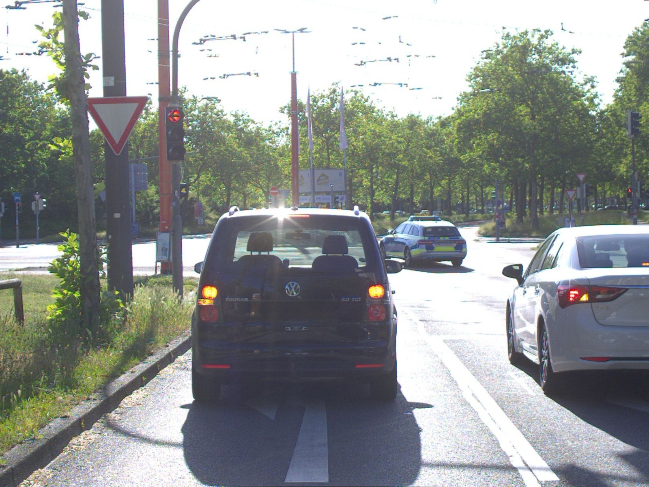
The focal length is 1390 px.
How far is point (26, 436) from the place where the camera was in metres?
8.85

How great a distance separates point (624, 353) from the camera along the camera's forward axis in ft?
36.6

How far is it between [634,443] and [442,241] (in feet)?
114

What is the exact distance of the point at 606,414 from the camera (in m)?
11.1

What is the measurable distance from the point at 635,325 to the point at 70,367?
4.93m

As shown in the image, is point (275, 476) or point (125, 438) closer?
point (275, 476)

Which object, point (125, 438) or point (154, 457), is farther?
point (125, 438)

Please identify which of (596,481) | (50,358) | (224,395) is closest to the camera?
(596,481)

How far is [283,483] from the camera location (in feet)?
26.6

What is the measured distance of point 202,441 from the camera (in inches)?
383

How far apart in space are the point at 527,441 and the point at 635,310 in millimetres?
2099

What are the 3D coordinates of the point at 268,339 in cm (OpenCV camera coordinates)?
(-45, 75, 1107)

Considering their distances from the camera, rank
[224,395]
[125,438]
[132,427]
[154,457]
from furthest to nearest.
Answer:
1. [224,395]
2. [132,427]
3. [125,438]
4. [154,457]

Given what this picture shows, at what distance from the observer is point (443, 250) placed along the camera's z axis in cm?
4390

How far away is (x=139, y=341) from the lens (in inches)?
607

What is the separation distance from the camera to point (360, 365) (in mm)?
11041

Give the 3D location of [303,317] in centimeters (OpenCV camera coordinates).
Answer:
(-17, 59, 1110)

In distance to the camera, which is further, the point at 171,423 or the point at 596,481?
the point at 171,423

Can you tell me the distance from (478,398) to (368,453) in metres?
2.62

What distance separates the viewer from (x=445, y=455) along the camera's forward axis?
9064mm

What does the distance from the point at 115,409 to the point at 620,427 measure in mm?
3834

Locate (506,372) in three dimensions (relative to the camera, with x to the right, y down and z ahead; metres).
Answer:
(1.84, 1.29, 14.07)

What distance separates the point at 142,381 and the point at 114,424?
5.80ft
